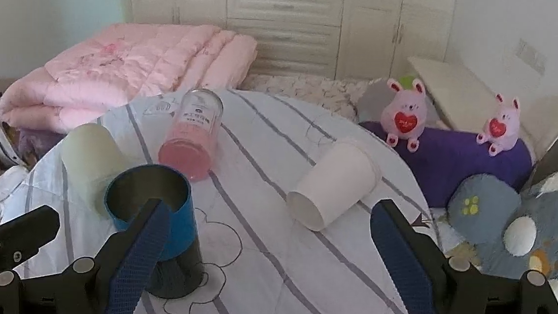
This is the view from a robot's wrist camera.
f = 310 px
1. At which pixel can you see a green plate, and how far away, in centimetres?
Green plate not visible
